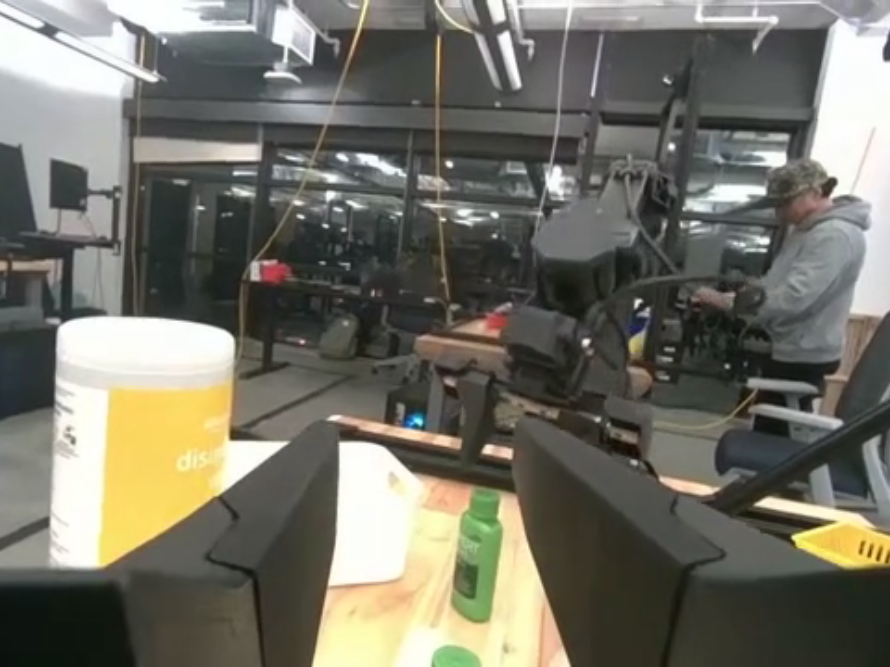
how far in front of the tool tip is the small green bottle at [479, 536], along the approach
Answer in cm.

29.7 cm

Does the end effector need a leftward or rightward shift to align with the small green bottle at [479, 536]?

right

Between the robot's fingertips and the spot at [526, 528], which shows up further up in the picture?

the robot's fingertips

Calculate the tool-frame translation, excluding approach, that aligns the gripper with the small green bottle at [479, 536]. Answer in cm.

6.8 cm to the right; 25.4 cm down

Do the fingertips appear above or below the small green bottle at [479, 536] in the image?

above

